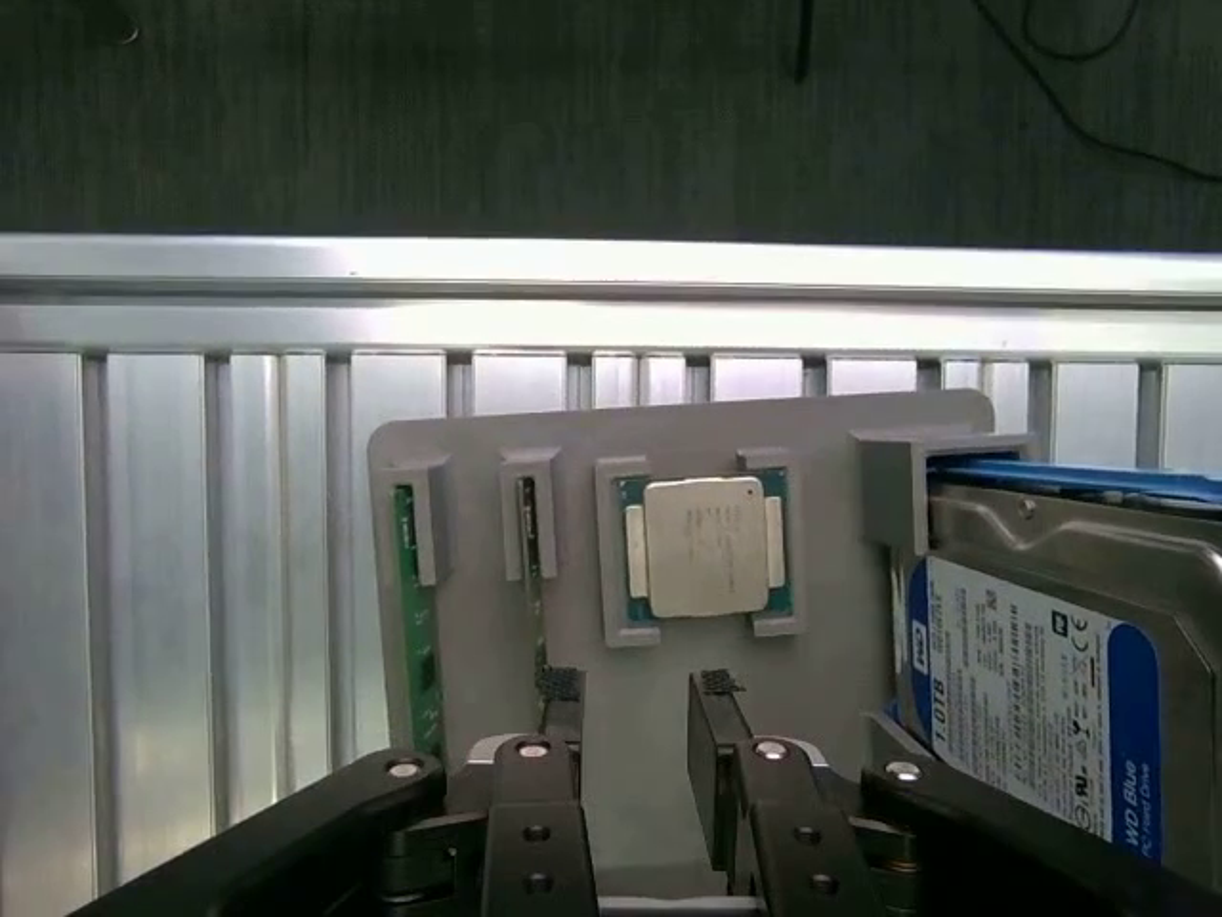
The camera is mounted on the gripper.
Question: how wide the processor chip is?
Answer: 3.8 centimetres wide.

